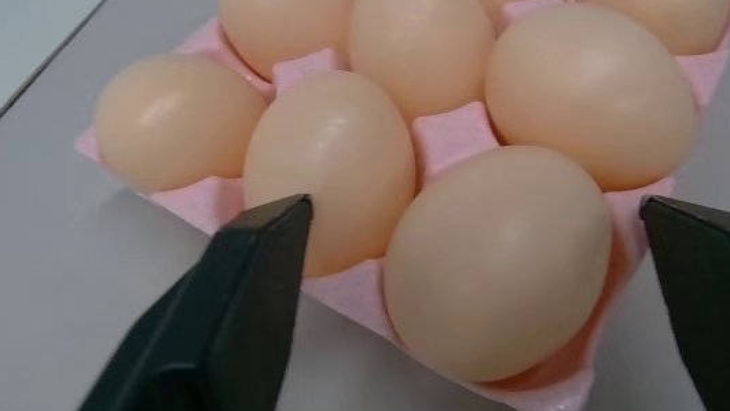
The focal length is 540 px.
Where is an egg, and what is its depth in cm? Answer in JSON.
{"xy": [176, 116], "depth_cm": 12.1}
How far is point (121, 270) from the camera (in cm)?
14.2
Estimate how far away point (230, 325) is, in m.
0.064
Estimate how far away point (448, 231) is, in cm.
9.2
